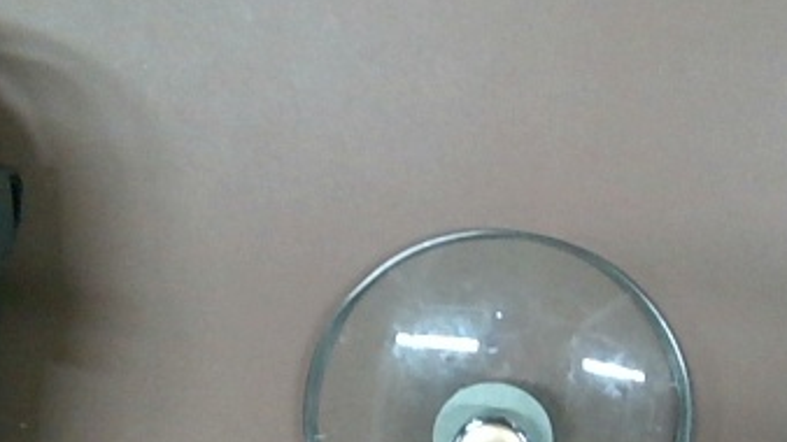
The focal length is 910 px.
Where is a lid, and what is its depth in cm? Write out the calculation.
Location: (499, 396)
Opposite edges: (306, 415), (692, 415)
Apparent size = 692 - 306 = 386 px
True size ≈ 24.1 cm
Depth = focal length · true size / apparent size = 910 · 24.1 / 386 = 56.8 cm
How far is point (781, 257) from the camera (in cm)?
53.6
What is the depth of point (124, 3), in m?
0.530
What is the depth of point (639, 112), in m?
0.524
